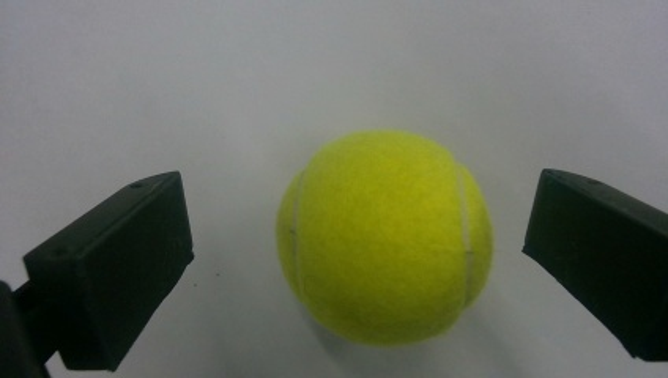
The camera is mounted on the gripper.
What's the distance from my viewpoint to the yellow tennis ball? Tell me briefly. Its depth is about 8.0 cm.
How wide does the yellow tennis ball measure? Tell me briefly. It's about 5.9 cm across.
